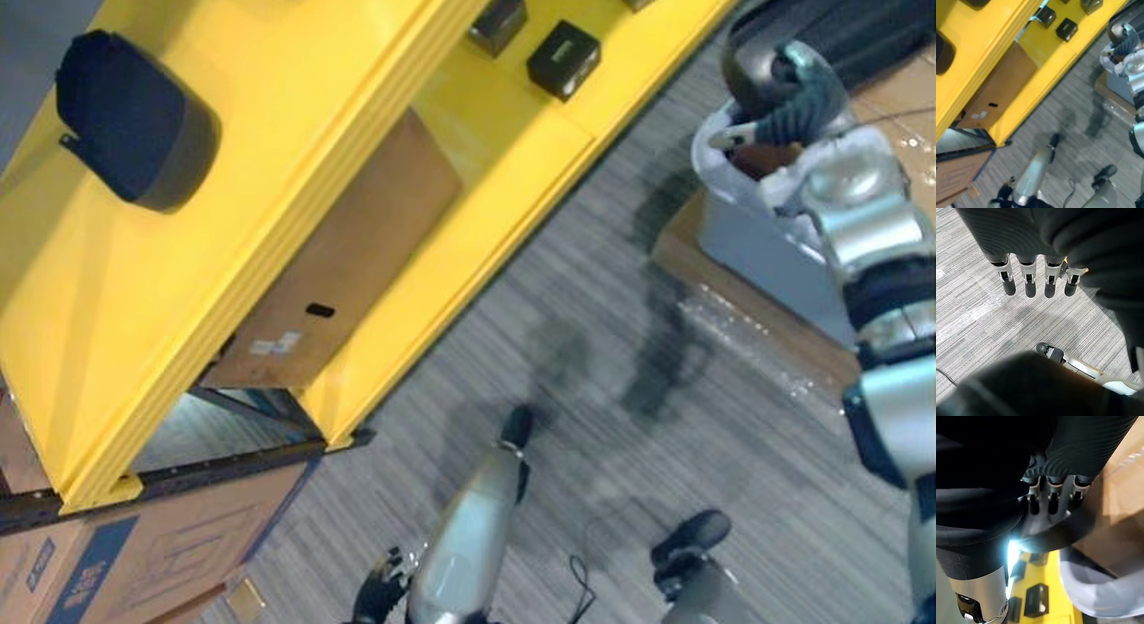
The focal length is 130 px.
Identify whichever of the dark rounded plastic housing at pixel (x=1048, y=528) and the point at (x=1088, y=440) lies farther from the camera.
dark rounded plastic housing at pixel (x=1048, y=528)
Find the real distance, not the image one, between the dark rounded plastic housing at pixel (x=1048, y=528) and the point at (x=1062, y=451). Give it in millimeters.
77
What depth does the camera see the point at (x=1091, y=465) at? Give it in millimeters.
85
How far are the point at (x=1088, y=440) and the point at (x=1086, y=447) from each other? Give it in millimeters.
5
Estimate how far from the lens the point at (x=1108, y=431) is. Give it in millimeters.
60
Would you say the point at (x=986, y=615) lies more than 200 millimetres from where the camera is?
nope
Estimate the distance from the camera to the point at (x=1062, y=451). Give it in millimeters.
73
